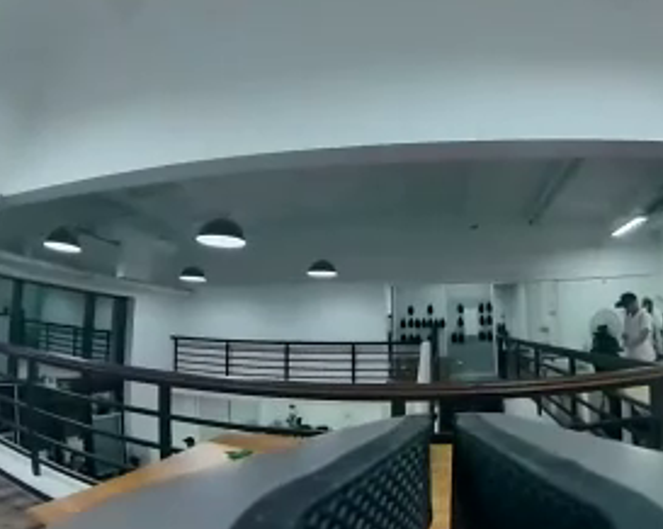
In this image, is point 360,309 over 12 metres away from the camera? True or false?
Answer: false
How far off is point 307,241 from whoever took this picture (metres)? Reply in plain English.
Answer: The depth is 7.41 metres.
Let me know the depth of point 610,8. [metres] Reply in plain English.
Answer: I'd estimate 1.52 metres.
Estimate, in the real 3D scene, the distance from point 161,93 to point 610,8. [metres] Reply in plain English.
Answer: About 3.01 metres, straight-line.
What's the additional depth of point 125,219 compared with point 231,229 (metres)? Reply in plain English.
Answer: That's about 2.25 metres.
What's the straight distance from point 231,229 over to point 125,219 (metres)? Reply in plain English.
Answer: I get 3.38 metres.
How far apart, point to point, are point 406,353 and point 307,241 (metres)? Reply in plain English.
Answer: 3.03 metres
